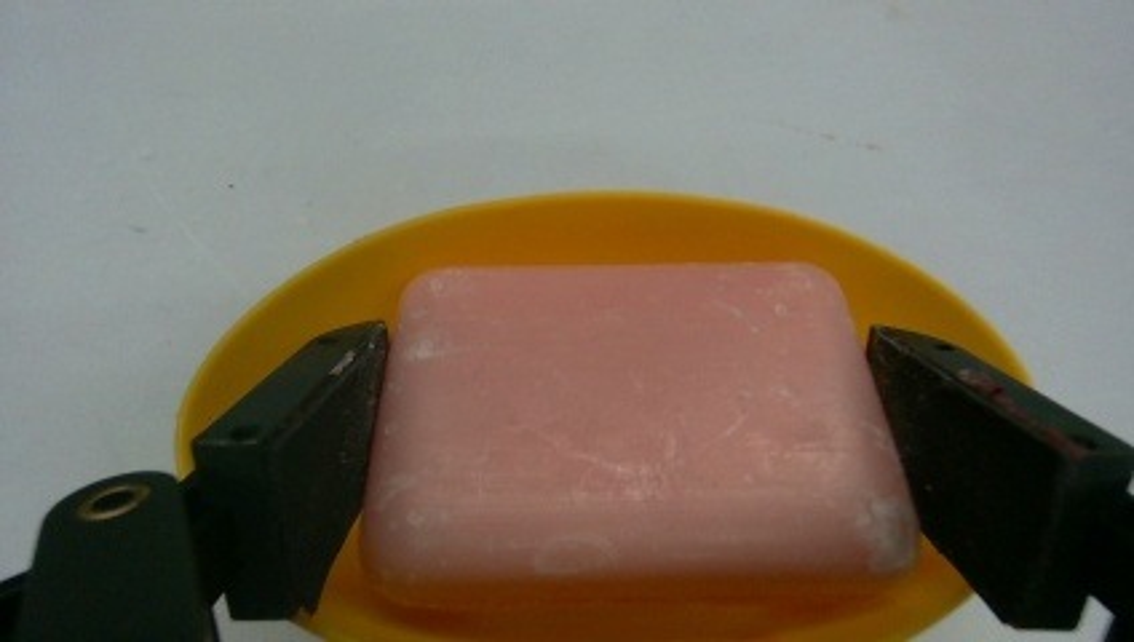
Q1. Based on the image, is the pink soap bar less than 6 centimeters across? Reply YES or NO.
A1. YES

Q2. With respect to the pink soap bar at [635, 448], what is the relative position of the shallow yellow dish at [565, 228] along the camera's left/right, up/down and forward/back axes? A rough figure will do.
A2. Left by 1 centimeter, up by 3 centimeters, forward by 3 centimeters

